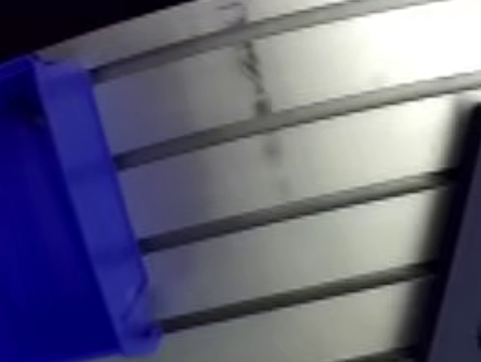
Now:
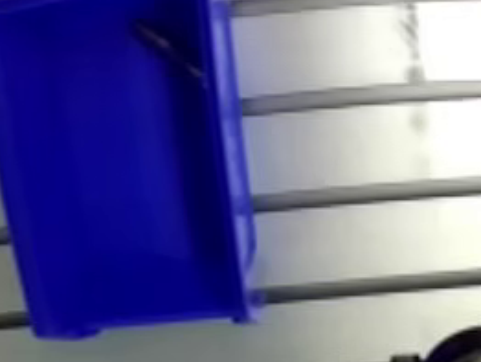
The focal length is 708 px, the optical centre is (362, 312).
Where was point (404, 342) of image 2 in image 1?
[298, 352]
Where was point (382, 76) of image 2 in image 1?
[234, 114]
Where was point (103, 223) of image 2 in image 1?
[20, 280]
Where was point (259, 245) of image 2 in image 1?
[150, 282]
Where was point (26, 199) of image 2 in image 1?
out of view
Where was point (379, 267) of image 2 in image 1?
[262, 287]
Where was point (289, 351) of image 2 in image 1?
out of view
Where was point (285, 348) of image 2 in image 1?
out of view
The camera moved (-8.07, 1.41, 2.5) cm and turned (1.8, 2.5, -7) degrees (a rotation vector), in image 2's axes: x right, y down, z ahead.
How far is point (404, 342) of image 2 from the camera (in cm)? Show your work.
Same point in image 1: (298, 352)
Lens distortion: small
With the camera's turn undone = (298, 352) rotated by (-1.8, -2.5, 7) degrees = (261, 365)
Disparity in x = 261 - 404 = -143 px
Pixels from centre = 261 - 362 = -101 px
Depth = (focal length * move right - pixels from centre * move ahead) / disparity = (708 * (-8.07) - (-101) * 2.5) / (-143) = (-5713.56 - (-252.5)) / (-143) = -5461.06 / (-143) = 38.2 cm
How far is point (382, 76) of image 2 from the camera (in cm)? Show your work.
Same point in image 1: (234, 114)
Lens distortion: too large to triangulate
Depth by eye ≈ 33.1 cm
